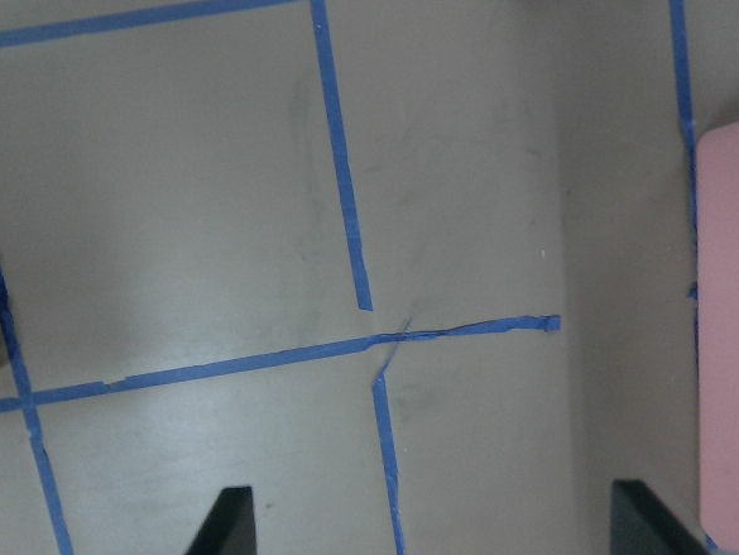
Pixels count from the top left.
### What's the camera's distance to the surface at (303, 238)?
The camera is separated from the surface at (303, 238) by 40 cm.

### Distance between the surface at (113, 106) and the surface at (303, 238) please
The distance of the surface at (113, 106) from the surface at (303, 238) is about 15 cm.

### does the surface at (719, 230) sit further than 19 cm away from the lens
Yes

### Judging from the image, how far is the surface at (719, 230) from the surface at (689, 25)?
The actual distance between the surface at (719, 230) and the surface at (689, 25) is close to 14 cm.

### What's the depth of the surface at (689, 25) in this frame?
By my estimate, the surface at (689, 25) is 39 cm from the camera.

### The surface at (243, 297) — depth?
In this image, the depth of the surface at (243, 297) is roughly 41 cm.

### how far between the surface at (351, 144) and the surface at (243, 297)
As the crow flies, the surface at (351, 144) to the surface at (243, 297) is 13 cm.

